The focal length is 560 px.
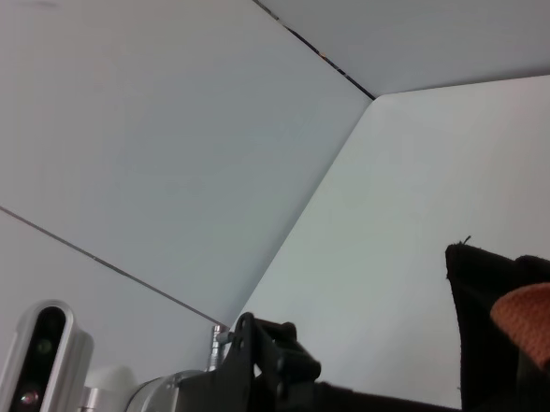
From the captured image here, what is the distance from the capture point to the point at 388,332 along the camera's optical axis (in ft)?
1.722

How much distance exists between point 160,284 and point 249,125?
255mm

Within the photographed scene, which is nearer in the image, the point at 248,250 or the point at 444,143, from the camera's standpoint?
the point at 444,143

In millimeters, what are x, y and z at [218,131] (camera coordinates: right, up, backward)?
(-79, 104, -789)

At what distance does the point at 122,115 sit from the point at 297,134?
0.249 meters

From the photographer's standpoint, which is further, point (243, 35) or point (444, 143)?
point (243, 35)

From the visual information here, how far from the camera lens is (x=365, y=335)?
0.548 metres

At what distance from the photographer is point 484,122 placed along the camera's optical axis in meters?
0.583

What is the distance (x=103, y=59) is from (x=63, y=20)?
0.207ft

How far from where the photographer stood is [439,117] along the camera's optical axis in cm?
66.2

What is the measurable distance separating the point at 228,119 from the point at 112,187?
0.183 m

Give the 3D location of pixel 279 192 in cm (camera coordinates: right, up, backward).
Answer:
(0.6, 1.9, -83.1)

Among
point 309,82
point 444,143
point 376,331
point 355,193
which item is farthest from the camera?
point 309,82

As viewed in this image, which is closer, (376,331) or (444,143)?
(376,331)

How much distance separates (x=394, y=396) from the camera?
47.6 cm

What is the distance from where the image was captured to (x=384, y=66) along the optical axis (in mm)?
740

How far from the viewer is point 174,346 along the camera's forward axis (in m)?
0.800

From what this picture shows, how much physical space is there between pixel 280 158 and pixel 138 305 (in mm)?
286

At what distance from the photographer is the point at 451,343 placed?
45.5 cm

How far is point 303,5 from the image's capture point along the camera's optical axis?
0.741 m

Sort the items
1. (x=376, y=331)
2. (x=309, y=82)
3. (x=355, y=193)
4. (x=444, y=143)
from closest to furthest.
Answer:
(x=376, y=331) < (x=444, y=143) < (x=355, y=193) < (x=309, y=82)

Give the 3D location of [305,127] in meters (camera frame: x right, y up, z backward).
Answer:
(0.045, 0.116, -0.833)

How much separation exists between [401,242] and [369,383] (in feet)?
0.492
